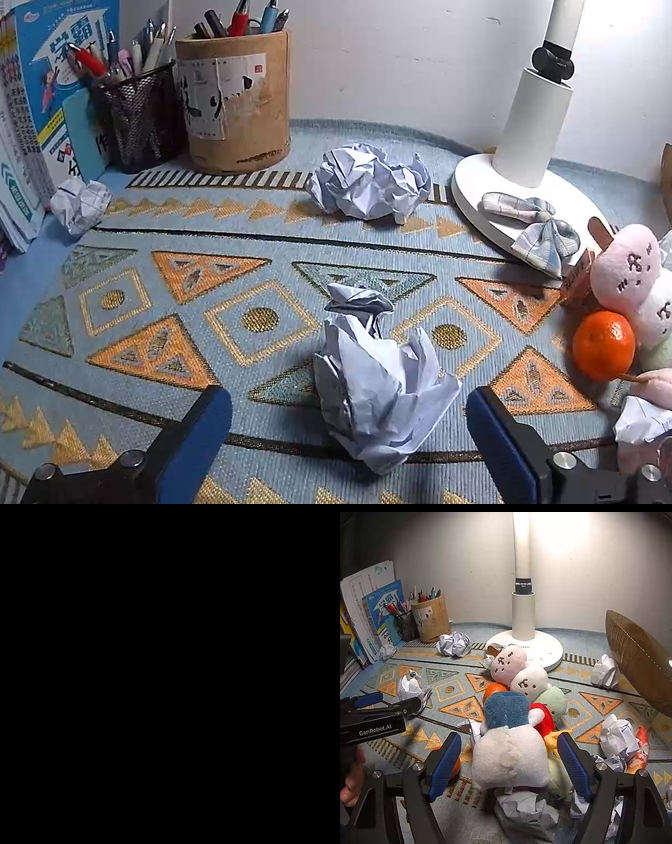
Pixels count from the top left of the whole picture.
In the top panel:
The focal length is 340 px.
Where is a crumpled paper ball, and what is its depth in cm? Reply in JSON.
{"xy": [384, 394], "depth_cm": 10.4}
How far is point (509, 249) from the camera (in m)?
0.21
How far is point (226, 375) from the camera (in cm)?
15.2
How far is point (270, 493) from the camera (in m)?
0.12
